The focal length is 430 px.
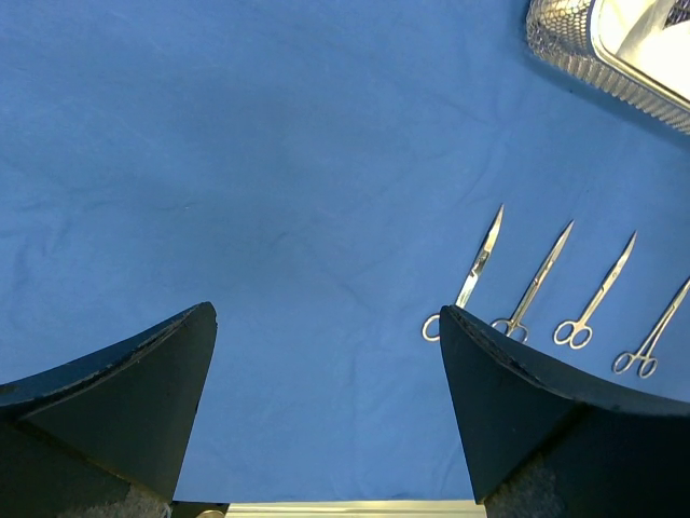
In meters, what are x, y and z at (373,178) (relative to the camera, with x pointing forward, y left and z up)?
(0.308, -0.022, 0.062)

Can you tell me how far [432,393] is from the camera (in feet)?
1.363

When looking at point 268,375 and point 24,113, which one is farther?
point 268,375

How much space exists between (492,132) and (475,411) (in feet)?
0.870

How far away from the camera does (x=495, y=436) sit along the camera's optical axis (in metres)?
0.097

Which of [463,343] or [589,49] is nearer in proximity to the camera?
[463,343]

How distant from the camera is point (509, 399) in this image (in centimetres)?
8.9

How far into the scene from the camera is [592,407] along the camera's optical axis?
62 mm

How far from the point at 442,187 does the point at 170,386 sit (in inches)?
10.46

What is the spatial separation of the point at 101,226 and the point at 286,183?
120mm

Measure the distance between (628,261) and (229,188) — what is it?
398mm

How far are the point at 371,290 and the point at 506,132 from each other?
162mm

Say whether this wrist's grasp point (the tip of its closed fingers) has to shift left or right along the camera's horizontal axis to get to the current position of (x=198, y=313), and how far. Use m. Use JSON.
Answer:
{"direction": "left", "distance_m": 0.040}

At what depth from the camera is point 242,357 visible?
0.332 meters

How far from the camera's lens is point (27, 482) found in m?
0.063

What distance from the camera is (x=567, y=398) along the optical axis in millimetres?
69

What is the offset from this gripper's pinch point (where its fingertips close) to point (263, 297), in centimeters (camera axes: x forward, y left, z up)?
(16.8, 5.4, -0.8)

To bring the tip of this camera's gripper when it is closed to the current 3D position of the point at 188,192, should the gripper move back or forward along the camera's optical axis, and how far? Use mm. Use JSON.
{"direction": "forward", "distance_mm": 123}

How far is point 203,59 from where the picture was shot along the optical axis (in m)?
0.246

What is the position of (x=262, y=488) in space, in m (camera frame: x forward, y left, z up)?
(0.393, 0.075, -0.209)

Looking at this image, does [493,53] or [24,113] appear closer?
[24,113]

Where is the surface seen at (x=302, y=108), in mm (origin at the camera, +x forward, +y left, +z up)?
(274, 26, 100)

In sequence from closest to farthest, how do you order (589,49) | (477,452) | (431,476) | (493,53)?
1. (477,452)
2. (589,49)
3. (493,53)
4. (431,476)

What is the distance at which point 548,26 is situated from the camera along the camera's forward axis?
0.908ft

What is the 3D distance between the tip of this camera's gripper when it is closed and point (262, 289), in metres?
0.175

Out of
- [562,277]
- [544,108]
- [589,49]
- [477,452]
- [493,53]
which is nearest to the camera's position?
[477,452]

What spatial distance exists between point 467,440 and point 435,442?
1.177 feet
